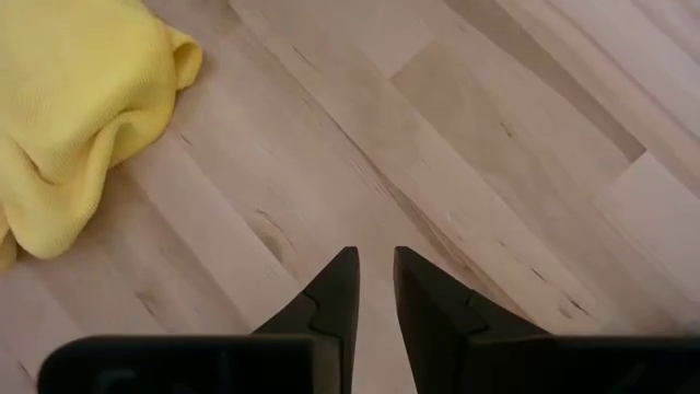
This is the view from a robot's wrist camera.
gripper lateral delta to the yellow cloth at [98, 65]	17 centimeters to the left
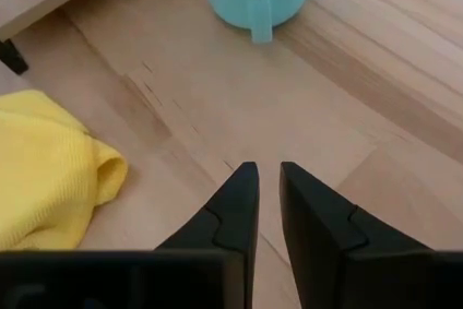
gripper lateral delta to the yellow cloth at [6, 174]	15 centimeters to the left
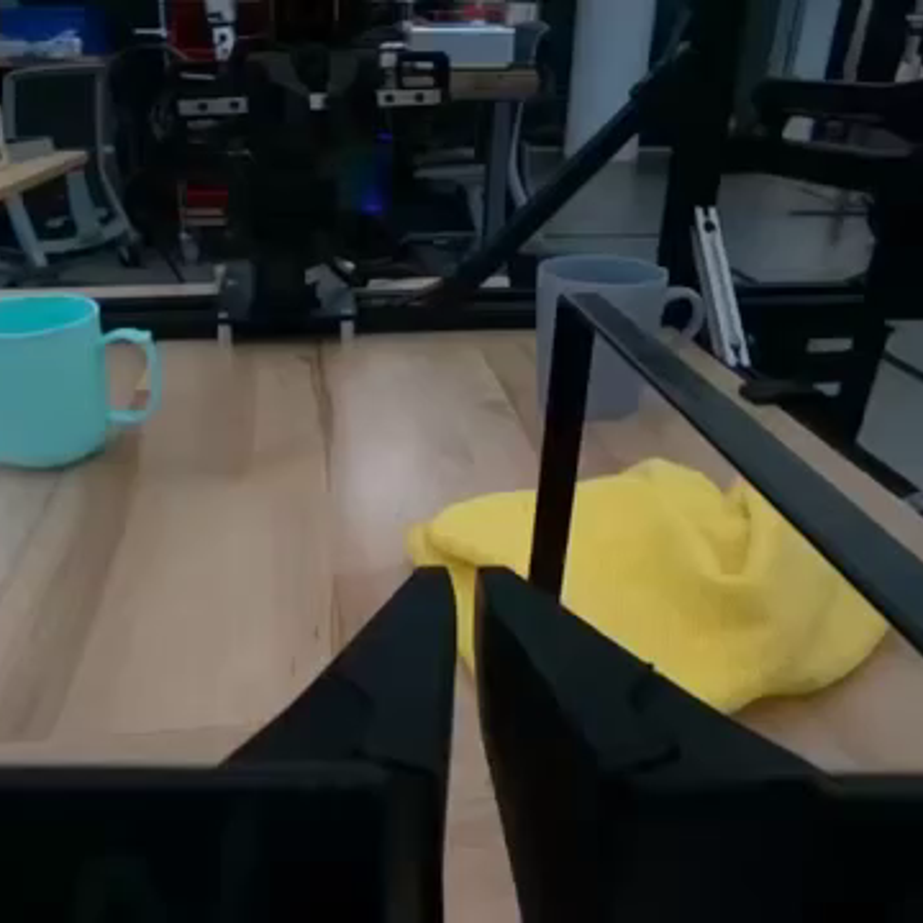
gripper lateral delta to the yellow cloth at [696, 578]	11 centimeters to the right
